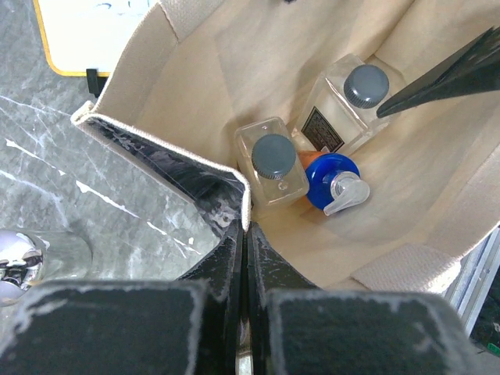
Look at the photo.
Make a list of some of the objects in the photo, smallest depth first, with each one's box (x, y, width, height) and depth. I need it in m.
1. clear plastic bottle: [235, 117, 74, 94]; 0.242 m
2. blue pump bottle: [299, 152, 71, 64]; 0.260 m
3. clear plastic bottle: [291, 55, 100, 100]; 0.286 m
4. clear glass jar: [0, 228, 92, 79]; 0.286 m
5. whiteboard with yellow frame: [34, 0, 121, 77]; 0.390 m

